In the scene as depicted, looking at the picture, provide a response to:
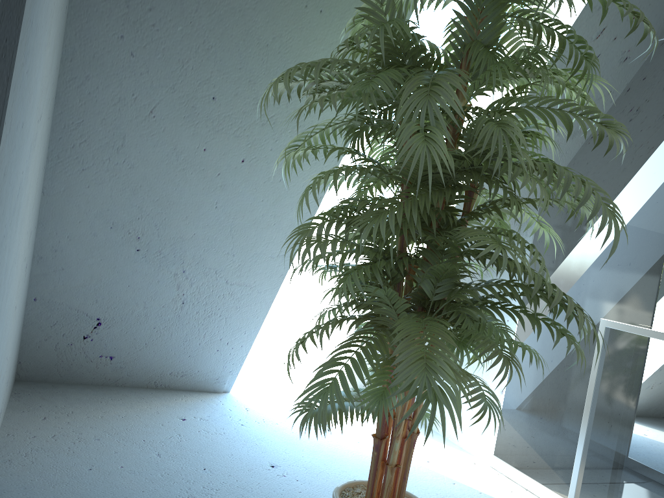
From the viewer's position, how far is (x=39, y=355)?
283 centimetres

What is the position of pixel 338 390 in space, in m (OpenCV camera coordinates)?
(0.02, 0.34, 1.37)

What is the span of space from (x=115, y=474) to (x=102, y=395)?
0.93 metres

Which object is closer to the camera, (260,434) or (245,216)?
(245,216)

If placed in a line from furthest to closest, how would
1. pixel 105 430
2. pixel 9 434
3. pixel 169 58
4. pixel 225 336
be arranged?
pixel 225 336 > pixel 105 430 > pixel 9 434 > pixel 169 58

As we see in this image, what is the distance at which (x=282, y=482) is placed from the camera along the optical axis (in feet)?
7.44

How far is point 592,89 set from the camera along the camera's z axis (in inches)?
71.4

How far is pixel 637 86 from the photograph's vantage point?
2.49m

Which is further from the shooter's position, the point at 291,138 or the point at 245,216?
the point at 245,216

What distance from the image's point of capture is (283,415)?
3.13 meters

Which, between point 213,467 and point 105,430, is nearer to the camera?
point 213,467

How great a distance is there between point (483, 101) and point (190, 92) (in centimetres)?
139

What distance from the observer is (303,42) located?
209 centimetres

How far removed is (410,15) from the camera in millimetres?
2118

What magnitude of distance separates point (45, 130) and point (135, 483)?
4.08ft

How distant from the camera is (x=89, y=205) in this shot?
234 cm

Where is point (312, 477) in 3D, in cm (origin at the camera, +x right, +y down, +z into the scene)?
(-8, 94, 237)

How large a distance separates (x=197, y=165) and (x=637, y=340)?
6.24ft

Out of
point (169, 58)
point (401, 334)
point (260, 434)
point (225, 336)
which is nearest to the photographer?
point (401, 334)

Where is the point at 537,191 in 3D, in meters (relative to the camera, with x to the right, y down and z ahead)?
(1.02, -0.29, 2.86)

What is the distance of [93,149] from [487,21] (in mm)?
1489

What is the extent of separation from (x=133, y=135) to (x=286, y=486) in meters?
1.48

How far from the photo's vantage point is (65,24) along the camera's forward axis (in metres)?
1.85
